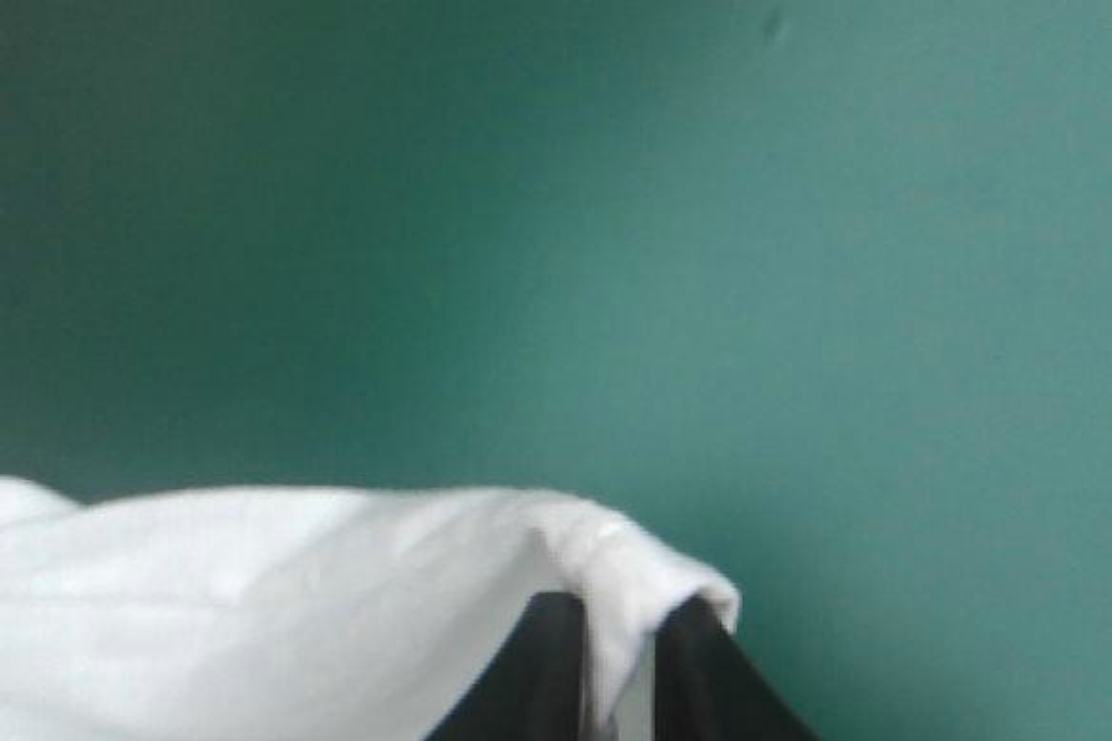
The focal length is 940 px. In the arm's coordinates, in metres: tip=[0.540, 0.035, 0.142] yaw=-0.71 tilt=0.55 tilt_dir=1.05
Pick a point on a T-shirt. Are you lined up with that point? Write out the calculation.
T-shirt: at (231, 650)
Spot straight below the gripper: (617, 660)
Offset right in the picture ~ -0.072 m
Offset up in the picture ~ -0.004 m
Picture right, in the arm's axes = (cos(yaw), sin(yaw)) = (cos(-0.71), sin(-0.71)) = (0.758, -0.652)
Picture up, in the arm's axes = (-sin(yaw), cos(yaw)) = (0.652, 0.758)
Move = offset right * picture right + offset up * picture up = -0.072 * (0.758, -0.652) + (-0.004) * (0.652, 0.758) = (-0.057, 0.044) m
Target = tip + move = (0.540, 0.035) + (-0.057, 0.044) = (0.483, 0.079) m
Length of the move = sqrt((-0.057)**2 + 0.044**2) = 0.072 m
Lined up (within 0.02 m)? 0.072 >= 0.02, so no
